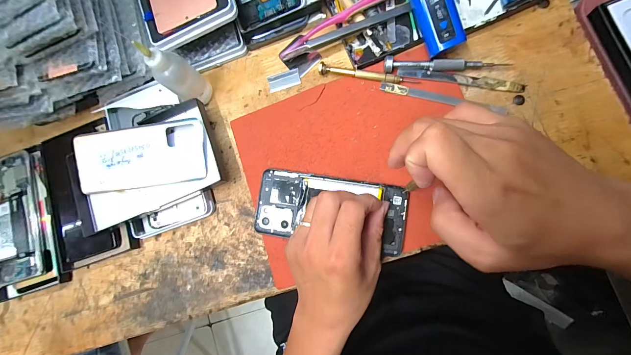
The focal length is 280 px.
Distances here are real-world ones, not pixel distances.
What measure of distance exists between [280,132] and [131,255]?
238 mm

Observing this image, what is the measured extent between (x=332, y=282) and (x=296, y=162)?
0.460ft

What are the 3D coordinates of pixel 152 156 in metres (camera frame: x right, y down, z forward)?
(-0.189, -0.025, 0.328)

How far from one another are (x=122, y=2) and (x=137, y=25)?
3.8cm

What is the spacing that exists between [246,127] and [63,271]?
0.28m

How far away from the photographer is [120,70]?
31.1 cm

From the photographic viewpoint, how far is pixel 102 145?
325 mm

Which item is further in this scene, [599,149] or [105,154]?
[105,154]

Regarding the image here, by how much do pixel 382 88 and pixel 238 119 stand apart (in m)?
0.17

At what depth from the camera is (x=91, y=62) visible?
0.932ft

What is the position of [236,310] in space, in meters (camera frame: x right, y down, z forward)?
(-0.281, 0.471, 1.005)

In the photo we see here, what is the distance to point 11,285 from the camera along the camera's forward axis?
0.35m

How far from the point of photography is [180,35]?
297mm

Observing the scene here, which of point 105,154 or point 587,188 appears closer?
point 587,188

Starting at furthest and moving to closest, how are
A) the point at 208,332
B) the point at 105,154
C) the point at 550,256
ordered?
the point at 208,332, the point at 105,154, the point at 550,256

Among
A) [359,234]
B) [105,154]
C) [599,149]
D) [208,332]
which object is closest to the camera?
[359,234]

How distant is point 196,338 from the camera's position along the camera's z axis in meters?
1.01

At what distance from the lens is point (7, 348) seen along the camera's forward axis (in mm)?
350

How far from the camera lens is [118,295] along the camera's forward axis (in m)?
0.34

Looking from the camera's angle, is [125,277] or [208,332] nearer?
[125,277]

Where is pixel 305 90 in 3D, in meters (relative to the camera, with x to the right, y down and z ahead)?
(-0.011, -0.102, 0.332)

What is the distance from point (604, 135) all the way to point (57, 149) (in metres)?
0.60

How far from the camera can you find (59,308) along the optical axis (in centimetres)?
35.0
